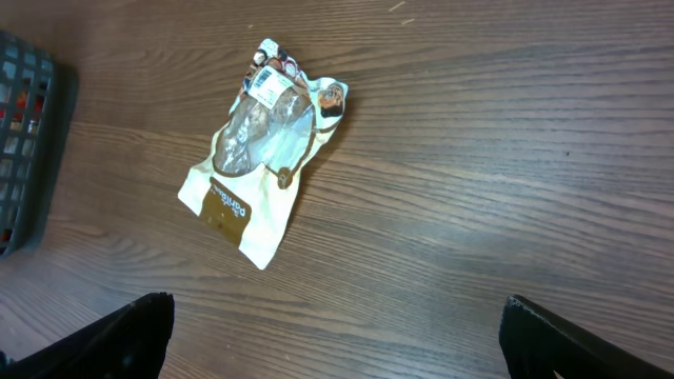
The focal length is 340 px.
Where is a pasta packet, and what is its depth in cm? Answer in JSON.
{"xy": [286, 111], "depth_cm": 36.1}
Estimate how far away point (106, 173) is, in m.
0.536
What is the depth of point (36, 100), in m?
0.542
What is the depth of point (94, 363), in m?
0.066
